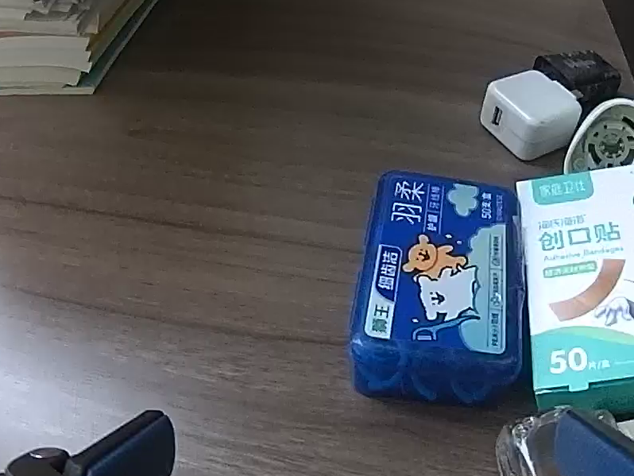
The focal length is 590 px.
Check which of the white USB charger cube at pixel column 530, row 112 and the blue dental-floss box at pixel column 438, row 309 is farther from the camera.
the white USB charger cube
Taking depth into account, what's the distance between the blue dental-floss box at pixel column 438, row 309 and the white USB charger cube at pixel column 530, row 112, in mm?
Straight line: 136 millimeters.
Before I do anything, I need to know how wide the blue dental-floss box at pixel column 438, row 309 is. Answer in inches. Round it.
2 inches, roughly.
